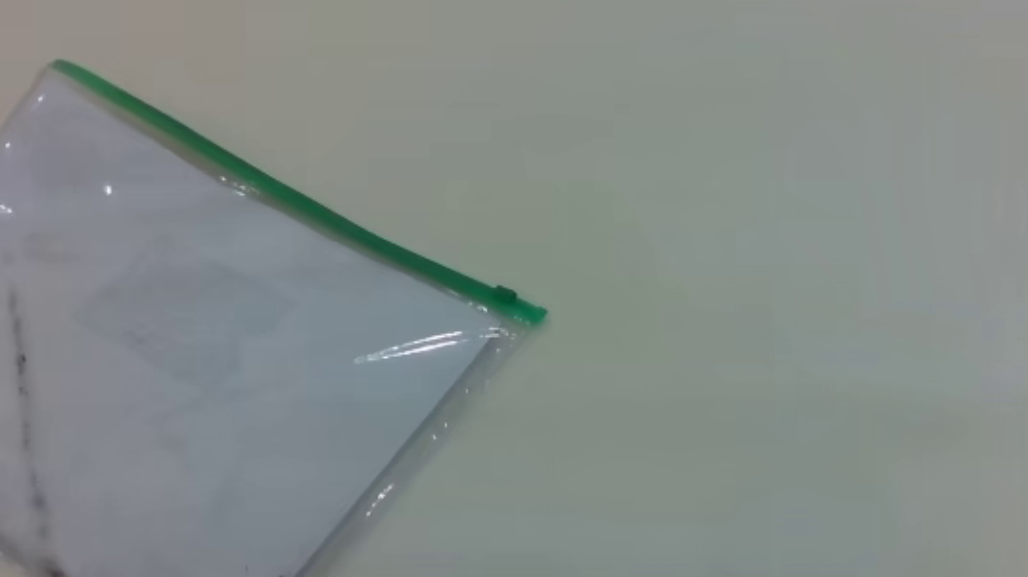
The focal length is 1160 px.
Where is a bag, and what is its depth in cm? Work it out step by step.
Location: (211, 416)
Endpoints: (46, 576), (293, 190)
Size in pixels = √((293 − 46)² + (576 − 190)²) = 458 px
Real size ≈ 23.2 cm
Distance = focal length × real size / size in pixels = 1160 × 23.2 / 458 = 58.8 cm
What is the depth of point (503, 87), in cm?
66.8
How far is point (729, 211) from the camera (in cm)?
61.8
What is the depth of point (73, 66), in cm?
68.0
